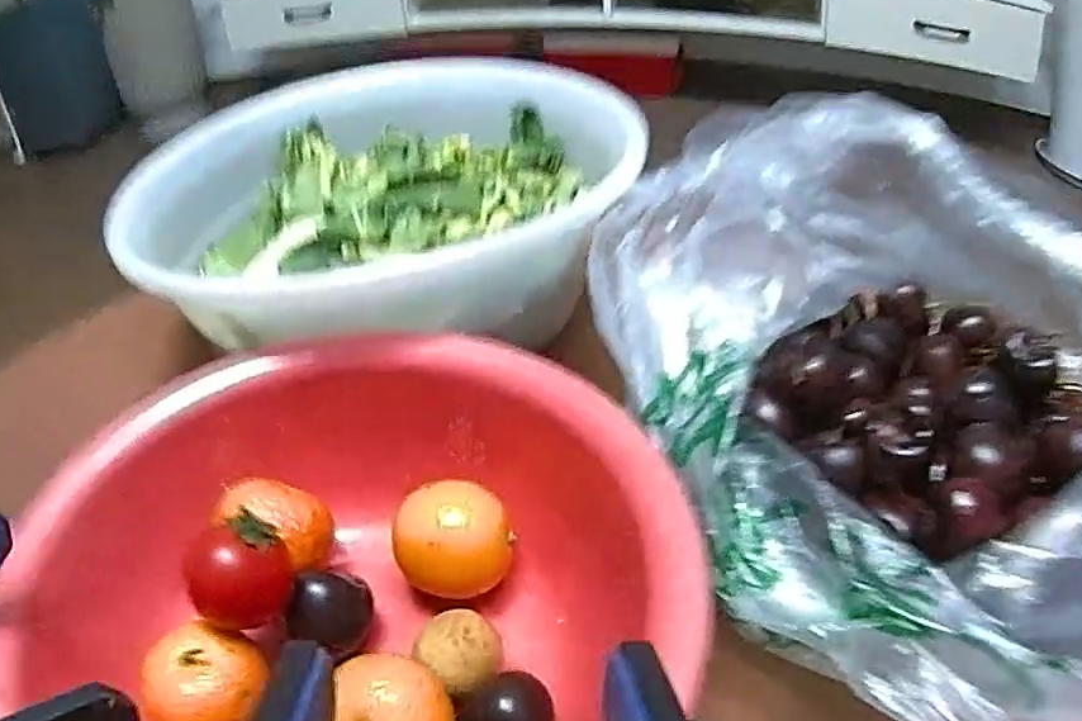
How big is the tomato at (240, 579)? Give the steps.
Actual span ≈ 3.0 cm
Edge pixels: (219, 525), (258, 625)
Span in the image = √((258 - 219)² + (625 - 525)²) = 107 px
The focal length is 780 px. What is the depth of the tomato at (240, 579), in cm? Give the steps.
Distance = focal length · actual span / span in the image = 780 · 3.0 / 107 = 21.9 cm
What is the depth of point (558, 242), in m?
0.255
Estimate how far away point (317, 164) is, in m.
0.368
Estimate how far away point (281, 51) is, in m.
2.004
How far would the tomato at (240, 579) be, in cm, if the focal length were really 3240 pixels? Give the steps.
Distance = focal length · actual span / span in the image = 3240 · 3.0 / 107 = 90.8 cm
